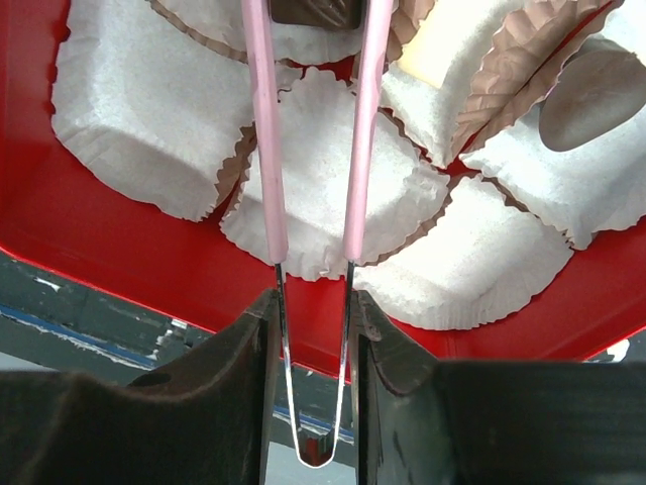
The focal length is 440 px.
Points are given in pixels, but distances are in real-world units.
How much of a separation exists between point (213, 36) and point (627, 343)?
0.265 meters

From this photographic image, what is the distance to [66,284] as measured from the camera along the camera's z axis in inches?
10.42

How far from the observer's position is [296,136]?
0.166 metres

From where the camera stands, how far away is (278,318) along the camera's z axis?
12.8cm

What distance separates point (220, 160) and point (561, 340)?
15.1cm

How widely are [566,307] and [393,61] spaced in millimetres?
116

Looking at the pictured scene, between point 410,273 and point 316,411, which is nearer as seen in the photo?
point 410,273

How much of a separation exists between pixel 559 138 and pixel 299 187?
0.098m

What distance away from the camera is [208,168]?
0.598 ft

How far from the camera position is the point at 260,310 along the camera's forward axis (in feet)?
0.387

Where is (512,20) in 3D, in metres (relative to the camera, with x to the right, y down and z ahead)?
(0.055, -0.065, 0.126)

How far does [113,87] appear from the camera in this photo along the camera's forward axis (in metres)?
0.162

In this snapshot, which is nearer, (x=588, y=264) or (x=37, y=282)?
(x=588, y=264)

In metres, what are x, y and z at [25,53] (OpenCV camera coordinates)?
(-0.076, -0.048, 0.114)

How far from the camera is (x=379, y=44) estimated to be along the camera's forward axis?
112mm

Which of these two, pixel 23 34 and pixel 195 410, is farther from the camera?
pixel 23 34

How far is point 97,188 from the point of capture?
0.176 metres

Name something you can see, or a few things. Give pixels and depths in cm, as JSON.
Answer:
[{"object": "red box", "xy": [60, 232], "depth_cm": 15.4}]
